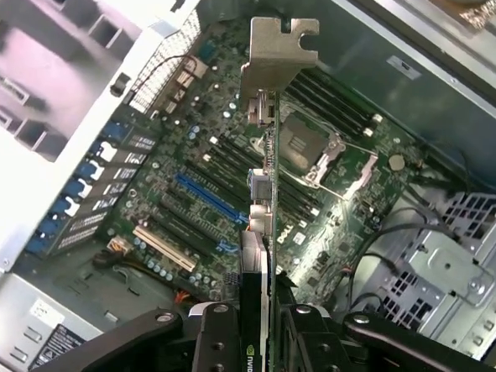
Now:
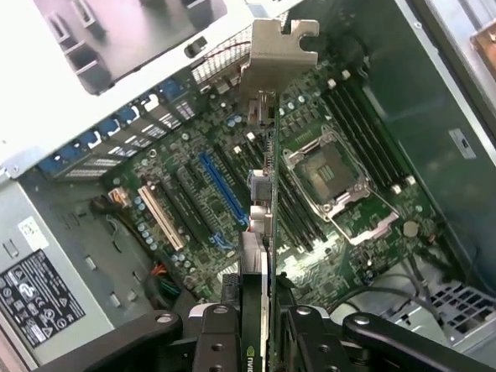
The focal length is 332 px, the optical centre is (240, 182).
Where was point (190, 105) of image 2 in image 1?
[146, 135]
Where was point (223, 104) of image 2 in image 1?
[177, 121]
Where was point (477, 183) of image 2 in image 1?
[433, 97]
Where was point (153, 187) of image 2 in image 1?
[145, 223]
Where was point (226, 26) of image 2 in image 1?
[138, 54]
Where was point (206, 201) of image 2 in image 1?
[199, 216]
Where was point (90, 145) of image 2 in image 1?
[67, 212]
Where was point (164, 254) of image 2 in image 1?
[181, 279]
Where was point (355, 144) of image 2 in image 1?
[313, 107]
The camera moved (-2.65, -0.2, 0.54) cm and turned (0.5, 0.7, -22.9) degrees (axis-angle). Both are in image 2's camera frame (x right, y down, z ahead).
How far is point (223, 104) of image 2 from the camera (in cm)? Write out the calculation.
Match in image 1: (177, 121)
Lens distortion: small
Without the rotation = (177, 121) rotated by (-0.5, -0.7, 22.9) degrees = (201, 103)
Parallax in x = 201 - 223 = -22 px
Pixels from centre = 201 - 240 = -39 px
Depth = (focal length × move right - pixels from centre × move ahead) / parallax = (332 × (-2.65) - (-39) × 0.54) / (-22) = (-879.8 - (-21.06)) / (-22) = -858.74 / (-22) = 39.0 cm
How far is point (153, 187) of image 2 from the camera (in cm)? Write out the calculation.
Match in image 1: (145, 223)
Lens distortion: small
Without the rotation = (145, 223) rotated by (-0.5, -0.7, 22.9) degrees = (132, 185)
Parallax in x = 132 - 153 = -21 px
Pixels from centre = 132 - 240 = -108 px
Depth = (focal length × move right - pixels from centre × move ahead) / parallax = (332 × (-2.65) - (-108) × 0.54) / (-21) = (-879.8 - (-58.32)) / (-21) = -821.48 / (-21) = 39.1 cm
